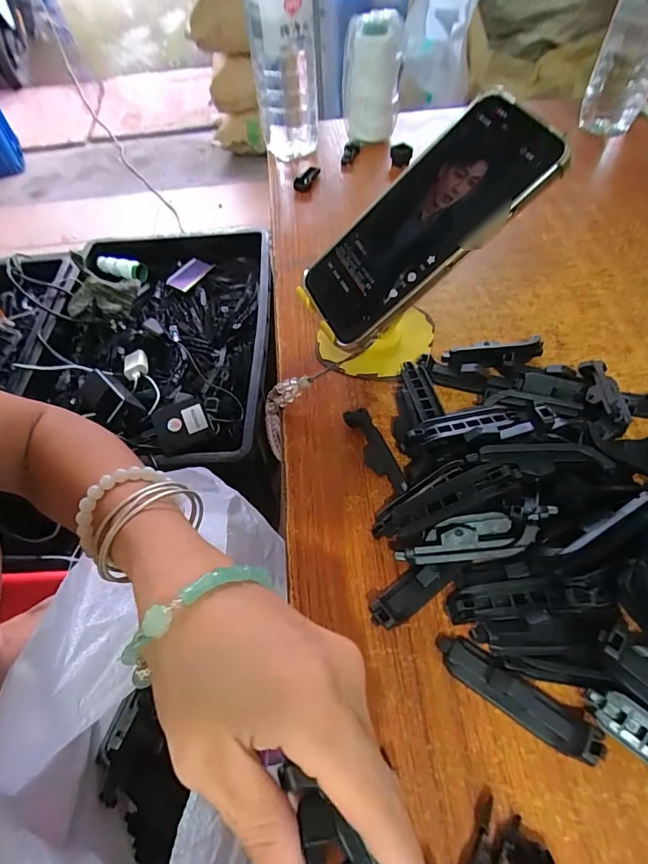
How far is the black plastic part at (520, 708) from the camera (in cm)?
20.9
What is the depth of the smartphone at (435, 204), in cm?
27.9
